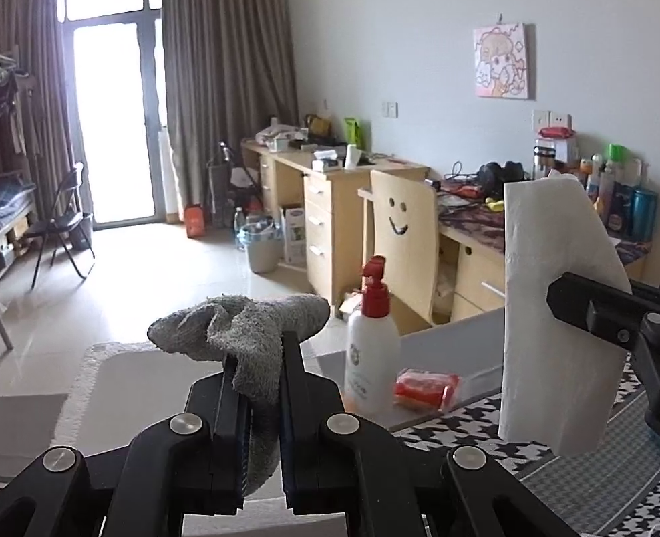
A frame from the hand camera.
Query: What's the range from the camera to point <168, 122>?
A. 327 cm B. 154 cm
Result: A.
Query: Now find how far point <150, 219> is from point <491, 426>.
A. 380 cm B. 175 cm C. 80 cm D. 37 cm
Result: A.
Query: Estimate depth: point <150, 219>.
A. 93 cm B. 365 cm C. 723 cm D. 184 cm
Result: B.
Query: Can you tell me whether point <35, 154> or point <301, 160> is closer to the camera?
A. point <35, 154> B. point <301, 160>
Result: B.
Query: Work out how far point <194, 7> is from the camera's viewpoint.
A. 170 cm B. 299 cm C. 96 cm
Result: B.
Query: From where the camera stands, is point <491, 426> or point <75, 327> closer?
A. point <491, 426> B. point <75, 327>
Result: A.
